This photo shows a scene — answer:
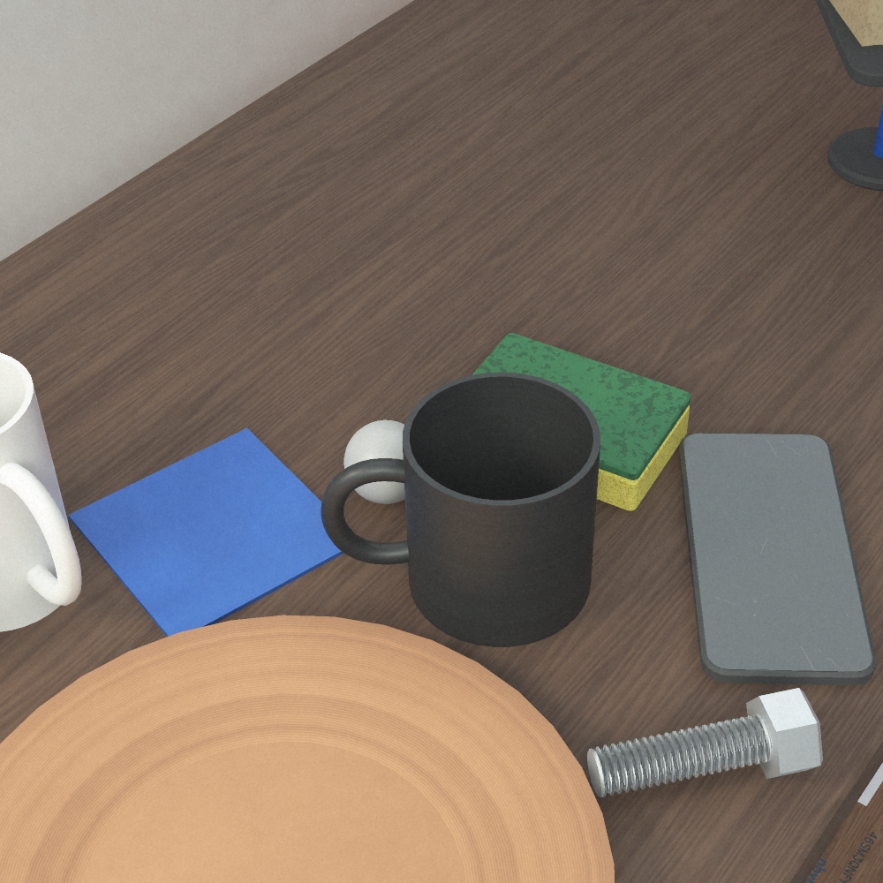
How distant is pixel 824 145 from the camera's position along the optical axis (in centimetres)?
98.1

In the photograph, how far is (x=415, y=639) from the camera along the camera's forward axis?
0.663 m

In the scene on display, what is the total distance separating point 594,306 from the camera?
864mm

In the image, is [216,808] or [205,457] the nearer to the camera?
[216,808]

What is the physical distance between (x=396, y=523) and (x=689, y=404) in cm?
15.7

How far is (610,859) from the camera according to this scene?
1.913 feet

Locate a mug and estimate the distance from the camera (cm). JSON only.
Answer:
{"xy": [18, 526], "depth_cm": 66.4}

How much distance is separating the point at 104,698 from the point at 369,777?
4.52 inches

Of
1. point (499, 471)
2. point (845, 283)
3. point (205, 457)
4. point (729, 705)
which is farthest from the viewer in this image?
point (845, 283)

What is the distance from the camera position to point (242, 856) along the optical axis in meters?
0.606

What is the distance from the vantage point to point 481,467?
2.368ft

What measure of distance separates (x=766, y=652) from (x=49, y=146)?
644 millimetres

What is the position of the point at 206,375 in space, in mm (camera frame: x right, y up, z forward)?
(-124, 35, 826)

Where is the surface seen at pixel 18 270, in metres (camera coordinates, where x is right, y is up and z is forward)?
(-0.242, 0.098, 0.898)

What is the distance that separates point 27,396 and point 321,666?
0.166 metres

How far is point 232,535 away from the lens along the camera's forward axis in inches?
28.96

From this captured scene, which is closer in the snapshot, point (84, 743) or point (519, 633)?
point (84, 743)

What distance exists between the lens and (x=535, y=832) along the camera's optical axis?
1.972ft
